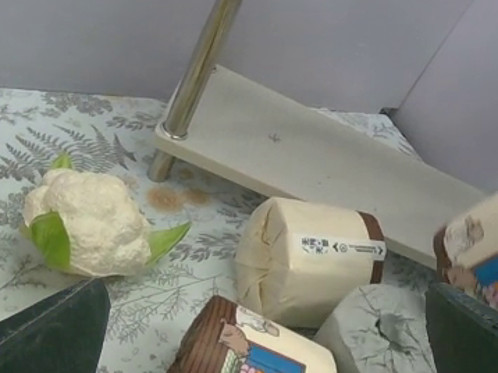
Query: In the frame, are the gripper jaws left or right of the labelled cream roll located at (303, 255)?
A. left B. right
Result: A. left
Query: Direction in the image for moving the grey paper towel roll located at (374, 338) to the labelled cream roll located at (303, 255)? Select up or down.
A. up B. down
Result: A. up
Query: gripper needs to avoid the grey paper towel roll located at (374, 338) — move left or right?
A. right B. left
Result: B. left
